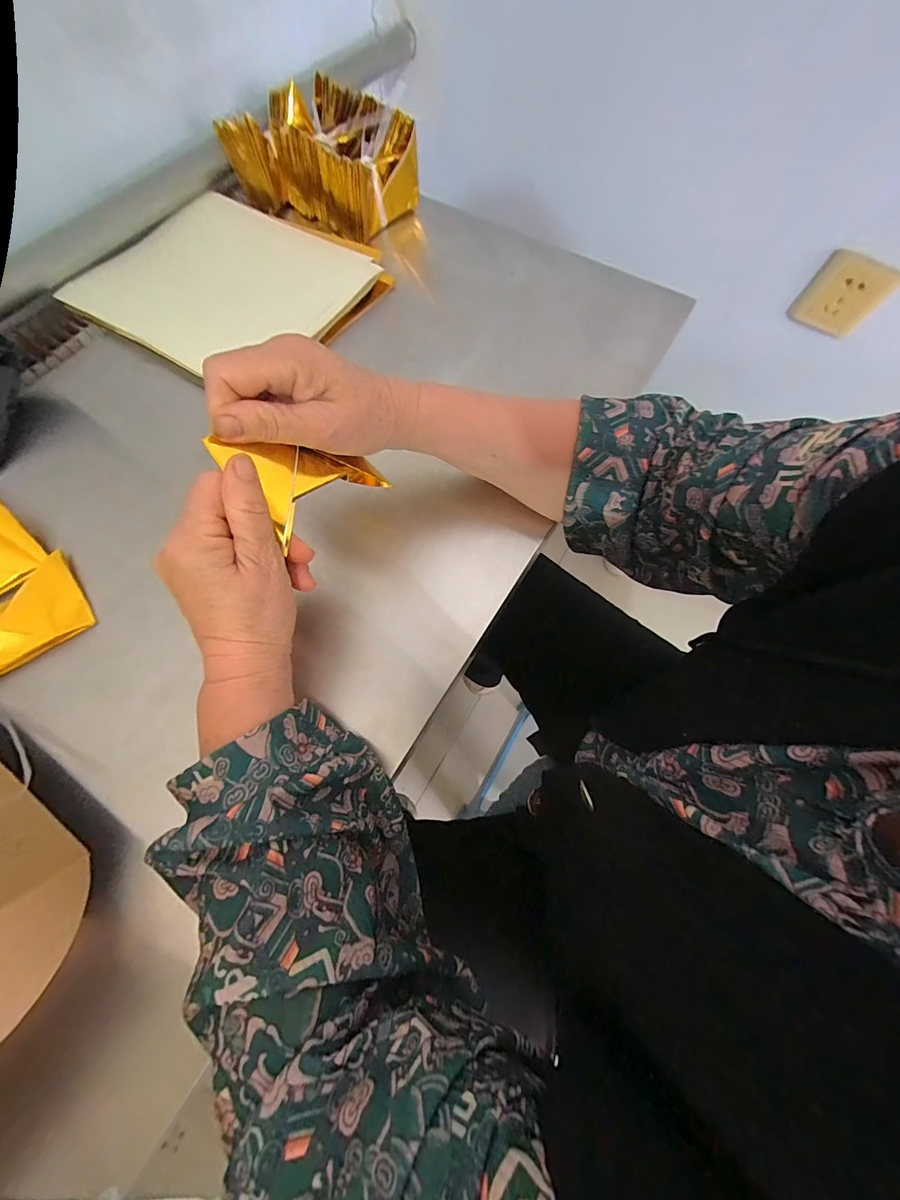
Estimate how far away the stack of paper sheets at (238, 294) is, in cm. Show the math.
Edge pixels: (55, 297), (381, 270)
Actual size ≈ 34.8 cm
Apparent size = √((381 − 55)² + (297 − 270)²) = 327 px
Focal length ≈ 410 px
Distance from the camera = focal length × actual size ÷ apparent size = 410 × 34.8 ÷ 327 = 43.6 cm
